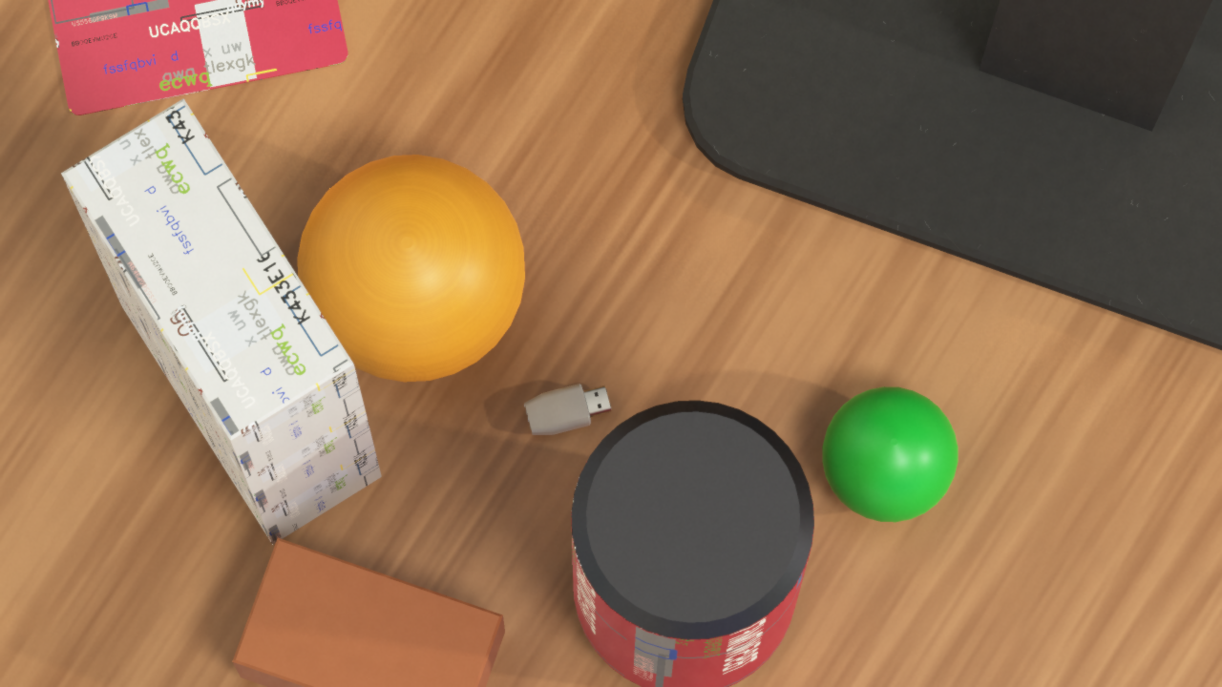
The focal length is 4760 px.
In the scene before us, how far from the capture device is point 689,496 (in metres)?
1.288

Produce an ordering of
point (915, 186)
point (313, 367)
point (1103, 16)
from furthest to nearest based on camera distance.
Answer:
point (915, 186) → point (1103, 16) → point (313, 367)

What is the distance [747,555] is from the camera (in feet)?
4.216

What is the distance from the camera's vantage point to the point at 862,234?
1.429 metres

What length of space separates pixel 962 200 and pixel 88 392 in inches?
10.52

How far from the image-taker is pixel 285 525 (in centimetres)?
139.3

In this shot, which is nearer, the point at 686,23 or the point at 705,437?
the point at 705,437

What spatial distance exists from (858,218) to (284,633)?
214mm

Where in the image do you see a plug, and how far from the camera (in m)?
(566,408), 1.409 m

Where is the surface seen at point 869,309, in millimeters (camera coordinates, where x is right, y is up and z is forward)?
(77, 10, 1424)

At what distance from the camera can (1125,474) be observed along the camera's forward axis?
1414mm

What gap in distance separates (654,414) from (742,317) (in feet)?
0.442

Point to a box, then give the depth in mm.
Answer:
(227, 320), 1251 mm

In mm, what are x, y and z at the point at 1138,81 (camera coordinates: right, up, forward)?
(153, 76, 1382)

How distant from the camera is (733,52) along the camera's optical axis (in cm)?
143.0

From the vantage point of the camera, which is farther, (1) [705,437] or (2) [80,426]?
(2) [80,426]

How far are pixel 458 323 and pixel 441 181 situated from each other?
4.2 centimetres

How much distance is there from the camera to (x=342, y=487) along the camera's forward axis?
1391 mm

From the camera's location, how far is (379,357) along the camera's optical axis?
1373mm
